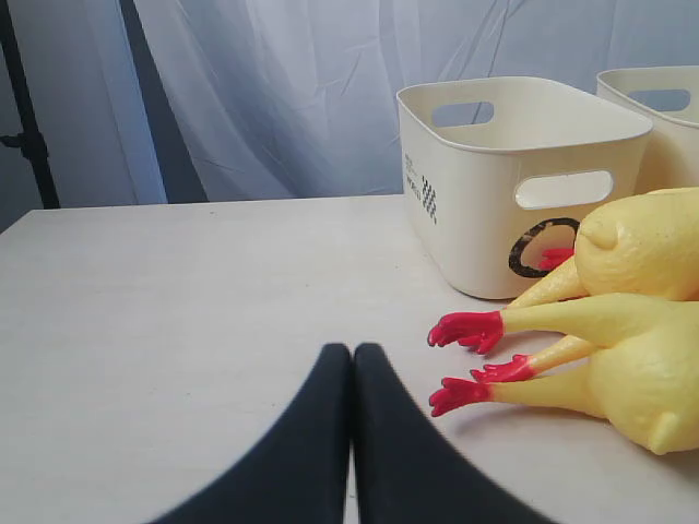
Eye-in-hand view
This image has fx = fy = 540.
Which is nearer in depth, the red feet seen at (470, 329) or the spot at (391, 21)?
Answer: The red feet seen at (470, 329) is the nearer one.
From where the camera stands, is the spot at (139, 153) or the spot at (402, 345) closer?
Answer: The spot at (402, 345) is closest.
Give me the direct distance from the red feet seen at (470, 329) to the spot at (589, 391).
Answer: They're about 0.085 metres apart.
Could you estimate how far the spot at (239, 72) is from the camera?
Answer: About 0.840 metres.
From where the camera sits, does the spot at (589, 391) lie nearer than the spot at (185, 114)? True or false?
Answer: True.
